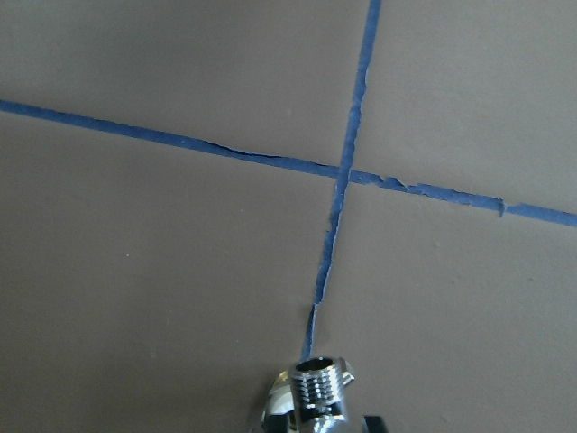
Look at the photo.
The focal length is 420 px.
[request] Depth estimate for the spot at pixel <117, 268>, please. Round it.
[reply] 33 cm
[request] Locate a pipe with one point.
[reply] <316, 397>
